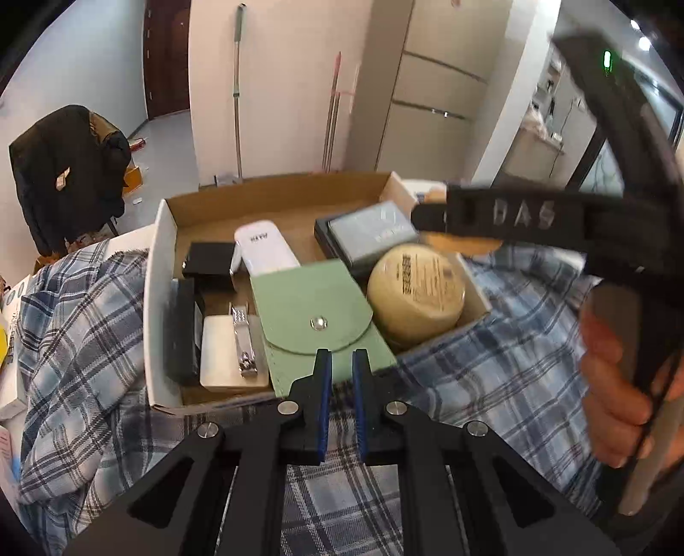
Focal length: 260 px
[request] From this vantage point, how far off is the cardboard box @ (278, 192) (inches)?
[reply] roughly 9.4 in
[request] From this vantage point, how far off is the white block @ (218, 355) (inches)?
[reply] roughly 5.8 in
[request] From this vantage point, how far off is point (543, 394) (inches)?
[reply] roughly 7.0 in
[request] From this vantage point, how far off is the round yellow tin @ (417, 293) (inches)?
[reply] roughly 6.6 in
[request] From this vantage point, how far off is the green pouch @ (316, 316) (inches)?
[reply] roughly 6.3 in
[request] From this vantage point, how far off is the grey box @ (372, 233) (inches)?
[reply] roughly 8.4 in
